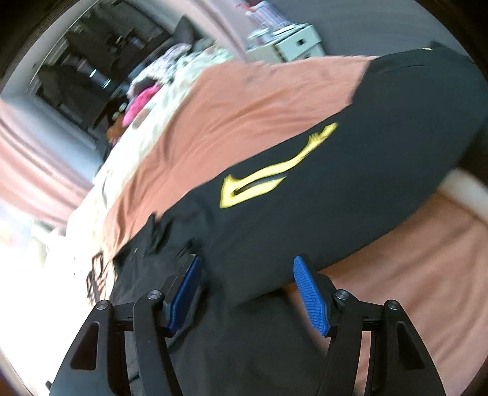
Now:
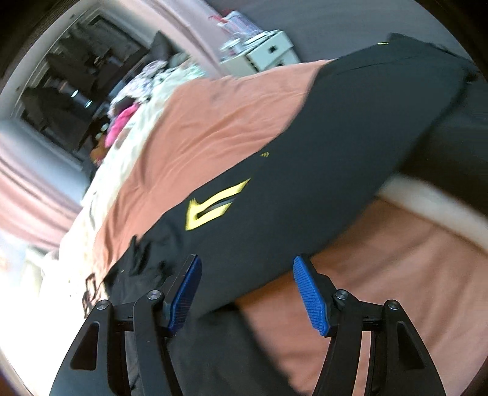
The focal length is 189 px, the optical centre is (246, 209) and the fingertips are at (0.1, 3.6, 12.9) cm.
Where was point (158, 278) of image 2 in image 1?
[184, 258]
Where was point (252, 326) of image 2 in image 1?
[301, 313]
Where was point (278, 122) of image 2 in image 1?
[321, 107]
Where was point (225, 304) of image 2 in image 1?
[267, 292]
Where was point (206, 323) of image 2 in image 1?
[244, 311]
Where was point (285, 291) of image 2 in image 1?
[348, 274]
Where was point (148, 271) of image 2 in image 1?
[169, 250]
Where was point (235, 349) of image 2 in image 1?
[280, 339]
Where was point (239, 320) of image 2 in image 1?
[286, 307]
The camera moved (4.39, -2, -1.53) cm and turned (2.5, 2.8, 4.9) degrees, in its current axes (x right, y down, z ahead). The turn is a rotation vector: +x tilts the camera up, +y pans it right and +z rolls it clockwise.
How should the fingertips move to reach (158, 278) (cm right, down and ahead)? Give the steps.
In image 1: (184, 258)
Lens distortion: too large to triangulate
Estimated depth ≈ 26.2 cm
Right of the camera ≈ -14.1 cm
Down from the camera ≈ 11.1 cm
Offset = (right, down, depth) - fingertips = (-14.1, 11.1, 26.2) - (0.1, 3.6, 12.9) = (-14.2, 7.5, 13.3) cm
Between the fingers? no
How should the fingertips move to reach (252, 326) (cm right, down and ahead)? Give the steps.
In image 1: (301, 313)
Lens distortion: too large to triangulate
Estimated depth ≈ 16.0 cm
Right of the camera ≈ 0.5 cm
Down from the camera ≈ 11.6 cm
Offset = (right, down, depth) - fingertips = (0.5, 11.6, 16.0) - (0.1, 3.6, 12.9) = (0.4, 8.0, 3.1) cm
Between the fingers? no
